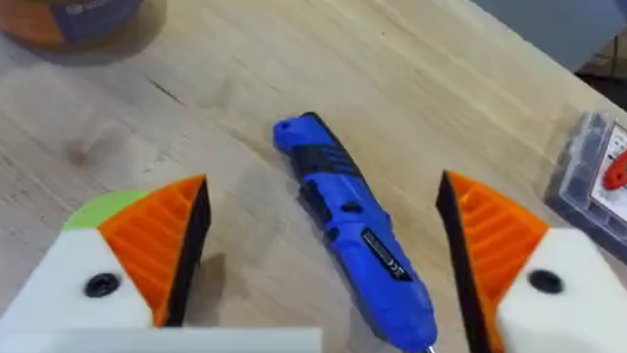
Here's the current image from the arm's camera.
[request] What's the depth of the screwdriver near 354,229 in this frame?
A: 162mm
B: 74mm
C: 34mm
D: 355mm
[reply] D
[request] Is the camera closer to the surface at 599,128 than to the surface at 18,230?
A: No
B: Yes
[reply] A
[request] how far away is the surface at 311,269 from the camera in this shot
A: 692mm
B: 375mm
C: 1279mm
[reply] B
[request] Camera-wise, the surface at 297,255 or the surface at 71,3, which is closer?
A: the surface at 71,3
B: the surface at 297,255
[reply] A
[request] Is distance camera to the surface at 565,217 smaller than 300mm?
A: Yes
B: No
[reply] B
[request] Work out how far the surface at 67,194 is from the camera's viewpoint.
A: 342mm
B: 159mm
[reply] A
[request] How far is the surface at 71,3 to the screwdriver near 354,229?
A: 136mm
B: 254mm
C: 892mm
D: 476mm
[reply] B
